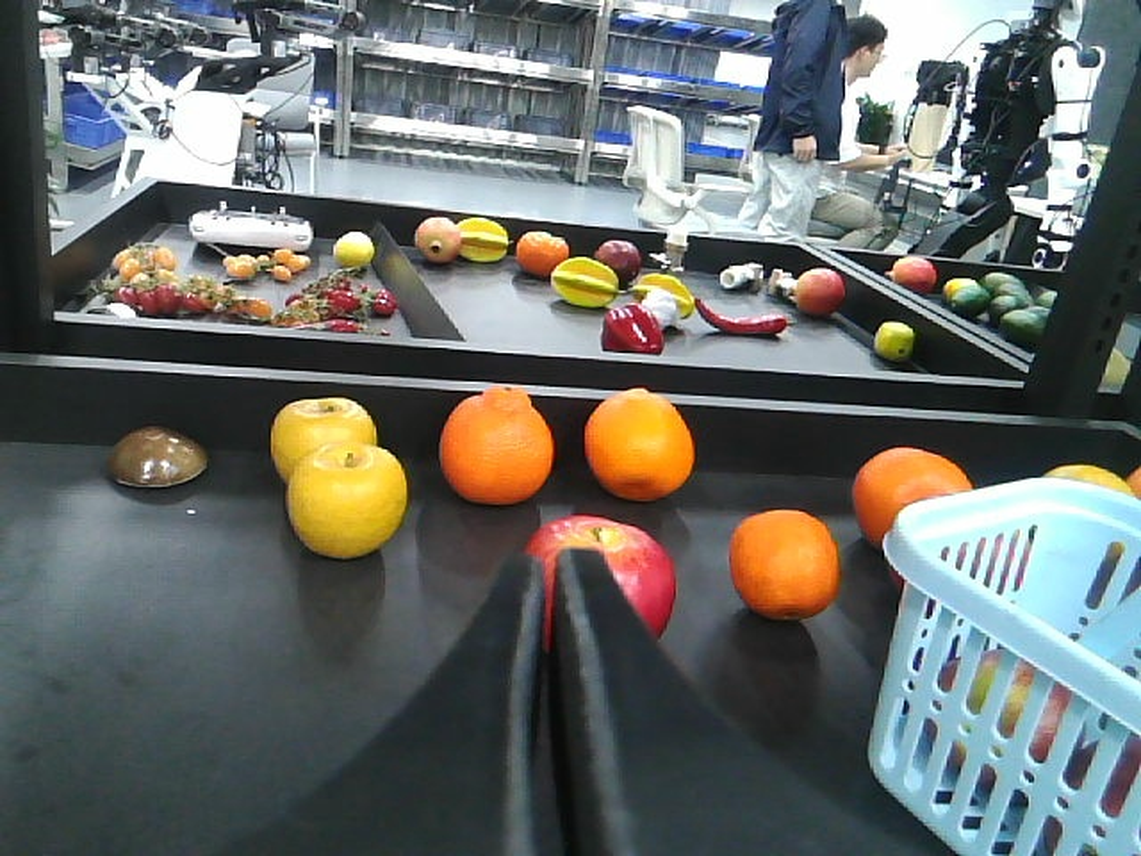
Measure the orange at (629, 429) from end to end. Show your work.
Physical size ≈ 9.7 cm
Endpoints: (612, 394), (663, 496)
Size in pixels = √((663 - 612)² + (496 - 394)²) = 114 px
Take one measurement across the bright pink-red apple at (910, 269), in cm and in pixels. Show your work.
Physical size ≈ 7.9 cm
Endpoints: (895, 262), (935, 282)
Size in pixels = √((935 - 895)² + (282 - 262)²) = 45 px
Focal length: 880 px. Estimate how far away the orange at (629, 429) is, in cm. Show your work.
Distance from the camera = focal length × physical size / size in pixels = 880 × 9.7 / 114 = 74.9 cm
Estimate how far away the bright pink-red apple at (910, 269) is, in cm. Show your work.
Distance from the camera = focal length × physical size / size in pixels = 880 × 7.9 / 45 = 154.5 cm
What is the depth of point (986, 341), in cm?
117.9
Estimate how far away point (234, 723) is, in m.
0.463
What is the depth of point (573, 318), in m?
1.259
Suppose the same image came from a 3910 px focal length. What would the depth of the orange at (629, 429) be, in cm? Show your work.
Distance from the camera = focal length × physical size / size in pixels = 3910 × 9.7 / 114 = 332.7 cm
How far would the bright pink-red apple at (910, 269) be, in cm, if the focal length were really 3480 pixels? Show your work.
Distance from the camera = focal length × physical size / size in pixels = 3480 × 7.9 / 45 = 610.9 cm
